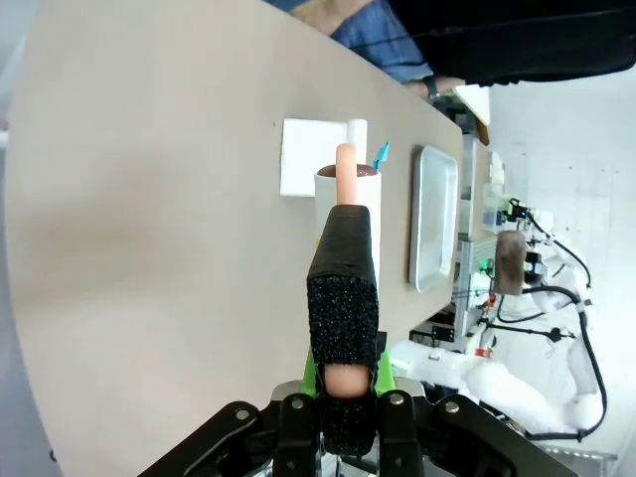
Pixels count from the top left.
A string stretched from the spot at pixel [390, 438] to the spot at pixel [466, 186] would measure 84.9 inches.
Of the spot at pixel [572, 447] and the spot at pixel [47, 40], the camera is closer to the spot at pixel [47, 40].
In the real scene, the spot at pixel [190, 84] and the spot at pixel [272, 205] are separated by 7.5 inches, point to point.
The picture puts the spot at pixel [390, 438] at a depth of 3.3 inches.
